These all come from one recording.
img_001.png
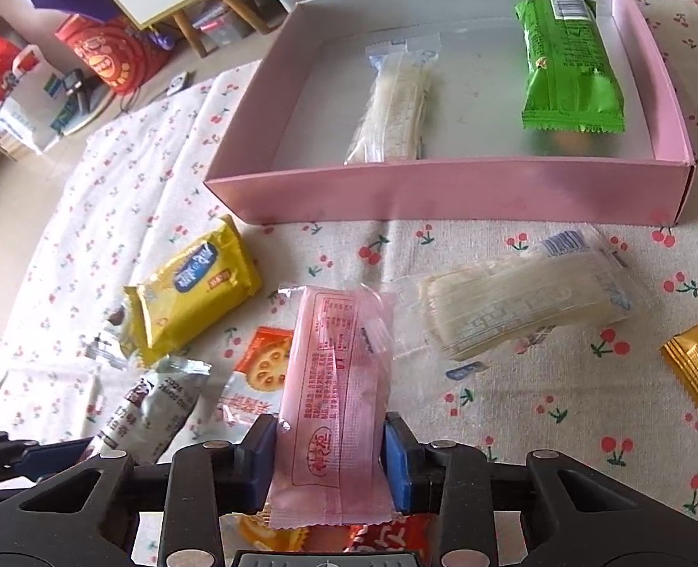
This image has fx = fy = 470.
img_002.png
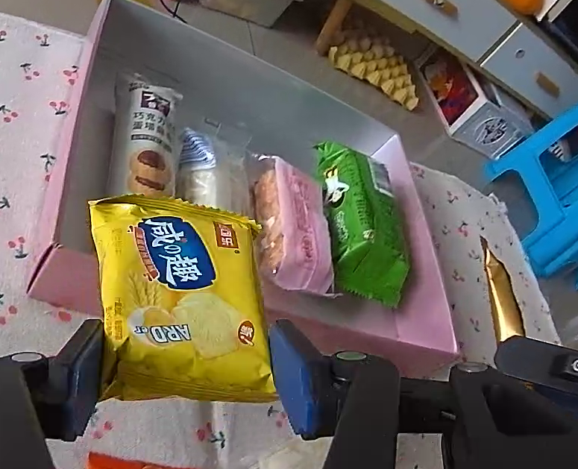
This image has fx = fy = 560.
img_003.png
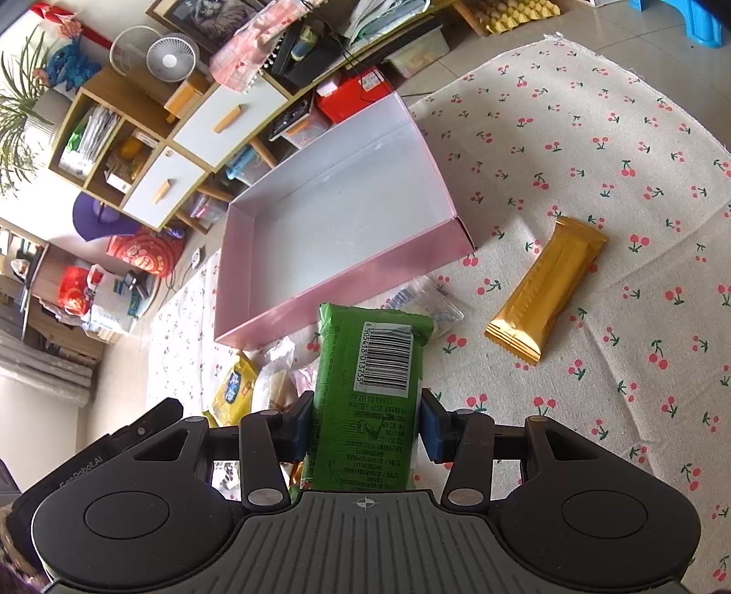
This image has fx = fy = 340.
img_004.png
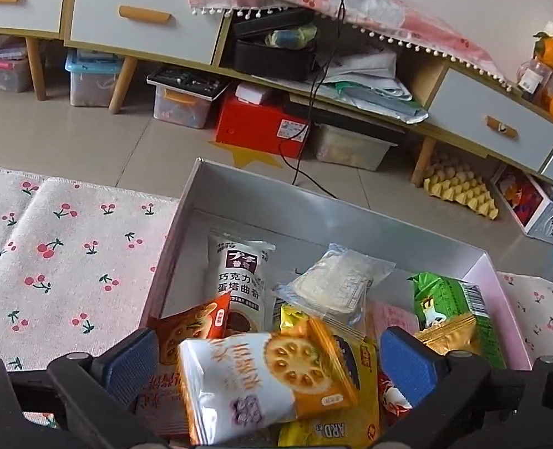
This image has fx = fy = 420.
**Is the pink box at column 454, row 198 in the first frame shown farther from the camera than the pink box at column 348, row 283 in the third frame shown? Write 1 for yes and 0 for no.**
0

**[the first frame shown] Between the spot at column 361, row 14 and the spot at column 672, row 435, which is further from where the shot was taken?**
spot at column 361, row 14

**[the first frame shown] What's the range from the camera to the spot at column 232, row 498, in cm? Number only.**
8.9

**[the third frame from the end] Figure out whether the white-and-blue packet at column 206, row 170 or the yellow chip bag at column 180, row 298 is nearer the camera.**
yellow chip bag

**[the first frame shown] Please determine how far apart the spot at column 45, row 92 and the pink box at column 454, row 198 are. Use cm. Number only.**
176.6

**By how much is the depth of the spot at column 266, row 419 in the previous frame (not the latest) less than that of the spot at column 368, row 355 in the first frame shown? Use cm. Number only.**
4.4

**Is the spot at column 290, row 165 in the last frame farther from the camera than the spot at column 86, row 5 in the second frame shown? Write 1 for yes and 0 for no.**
1

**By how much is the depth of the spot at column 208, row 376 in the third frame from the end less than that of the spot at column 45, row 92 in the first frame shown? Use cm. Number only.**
123.3

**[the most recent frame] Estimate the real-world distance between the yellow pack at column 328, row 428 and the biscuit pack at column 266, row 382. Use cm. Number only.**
3.5

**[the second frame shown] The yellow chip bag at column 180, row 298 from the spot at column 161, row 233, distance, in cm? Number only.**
2.0

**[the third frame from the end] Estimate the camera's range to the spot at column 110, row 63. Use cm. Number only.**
33.2

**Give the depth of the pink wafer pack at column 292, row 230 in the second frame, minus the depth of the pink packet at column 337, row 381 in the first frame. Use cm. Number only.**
17.8

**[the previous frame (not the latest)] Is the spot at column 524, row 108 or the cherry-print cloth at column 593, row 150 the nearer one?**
cherry-print cloth at column 593, row 150

